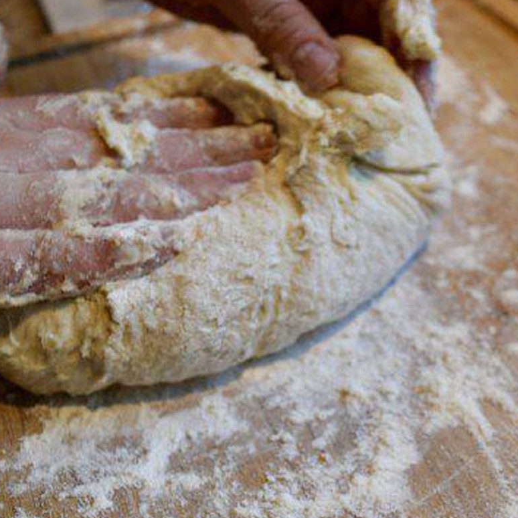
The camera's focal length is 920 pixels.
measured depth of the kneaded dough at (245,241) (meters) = 0.383
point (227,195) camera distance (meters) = 0.395
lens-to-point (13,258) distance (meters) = 0.353
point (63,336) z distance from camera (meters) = 0.369
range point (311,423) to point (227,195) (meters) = 0.105
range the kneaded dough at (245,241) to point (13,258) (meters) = 0.091
